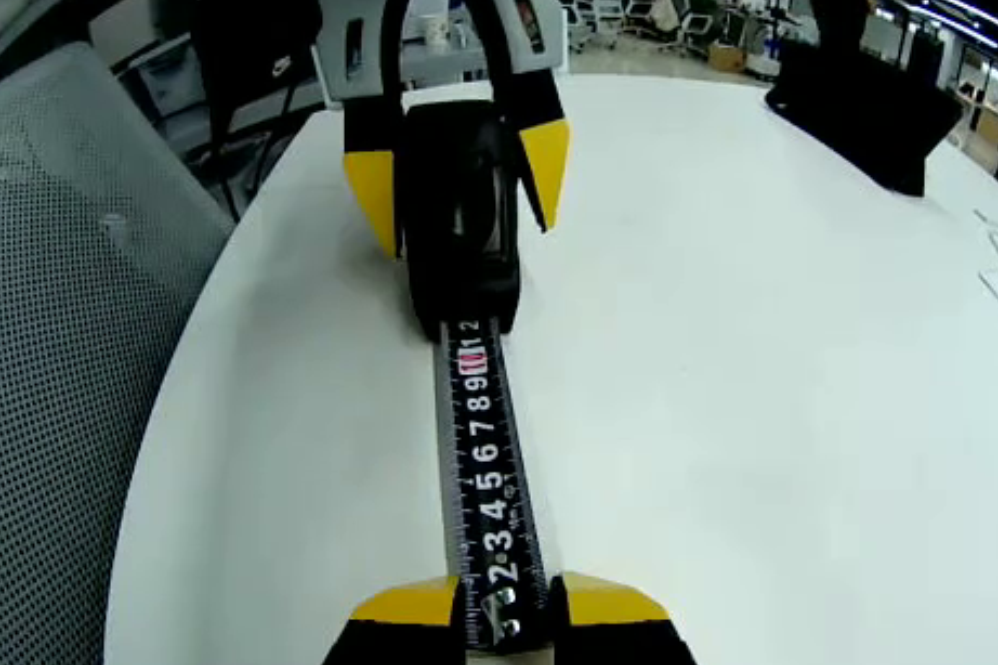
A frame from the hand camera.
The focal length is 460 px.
Not the length, the width: how wide is the tape measure @ 490,523 in inches? Digits only. Answer: 1.0
Where along the depth axis is the tape measure @ 490,523, counting from the camera in inches? Digits only. Answer: 5.2
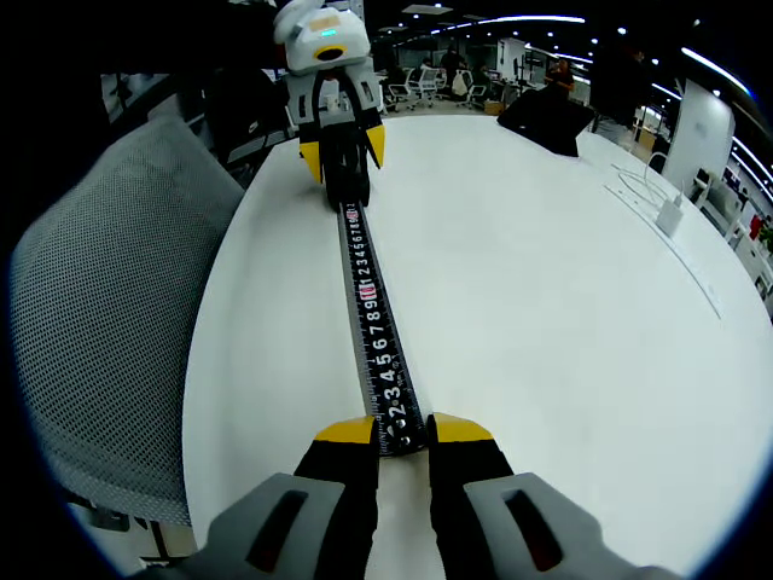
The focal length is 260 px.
Where along the depth axis is the tape measure @ 388,387, counting from the camera in inches? Digits only. Answer: 5.2
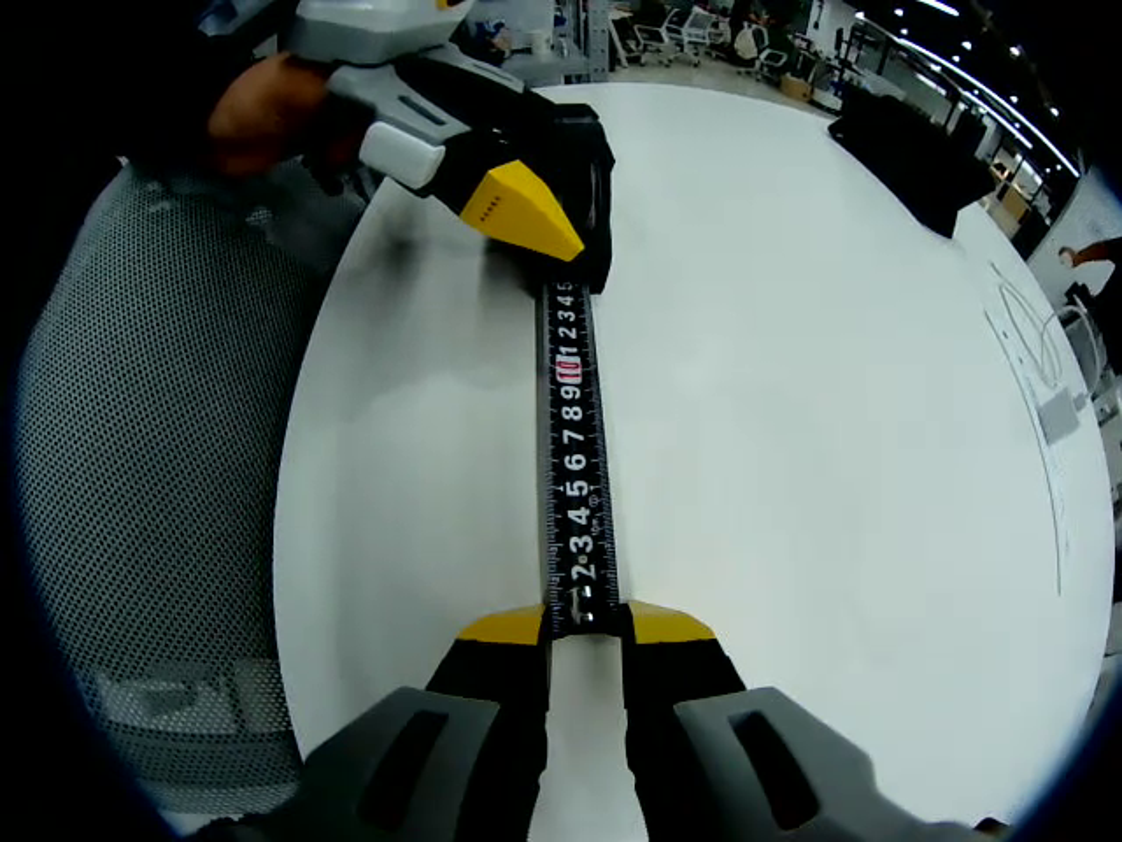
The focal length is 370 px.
Where along the depth axis is the tape measure @ 582,579, counting from the camera in inches? Digits only. Answer: 4.7
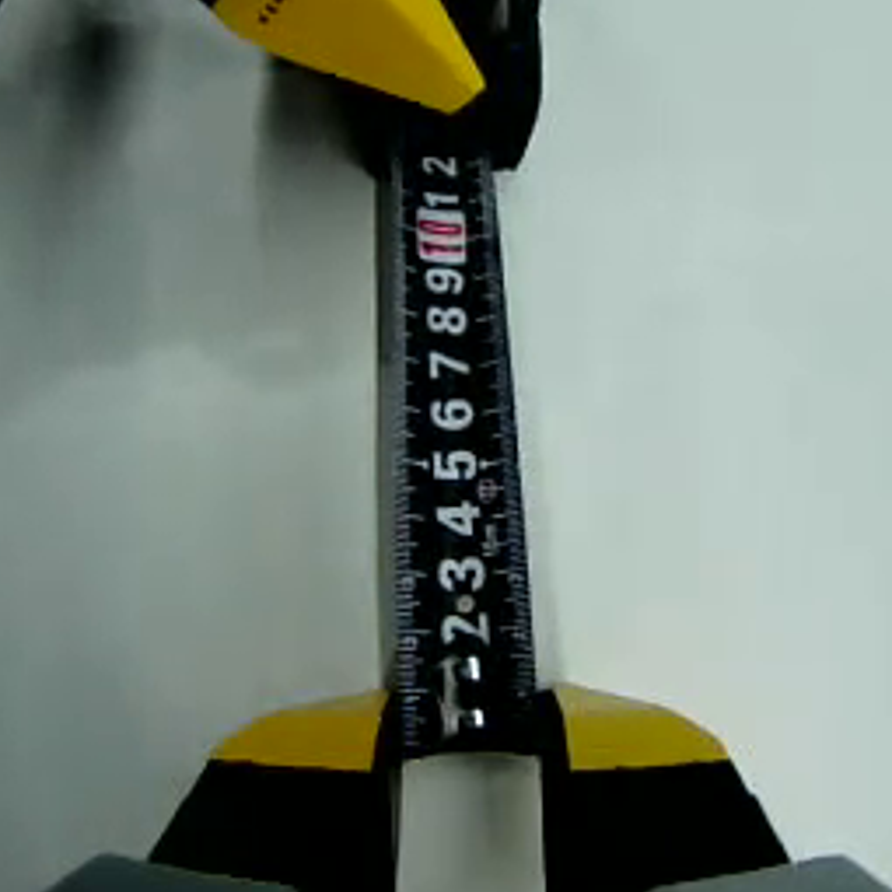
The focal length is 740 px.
Where along the depth axis is the tape measure @ 463,638, counting from the camera in inches? Digits only. Answer: 4.7
